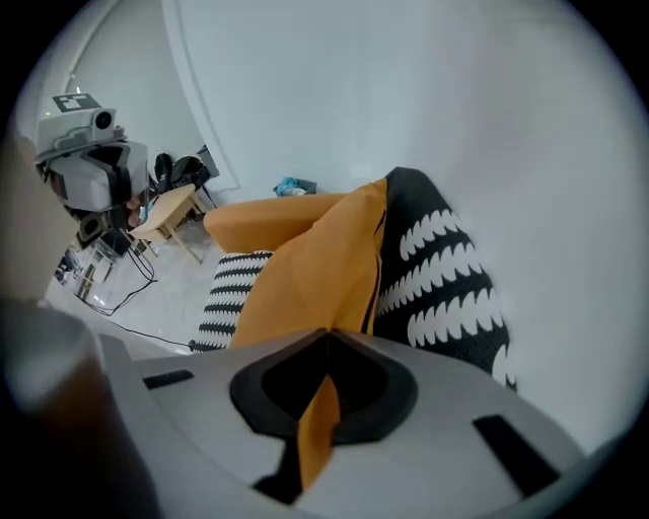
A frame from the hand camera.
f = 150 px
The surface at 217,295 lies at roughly 43.3 centimeters from the camera.
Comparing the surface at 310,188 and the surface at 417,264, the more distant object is the surface at 310,188.
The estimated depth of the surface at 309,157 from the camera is 83.0 centimeters.
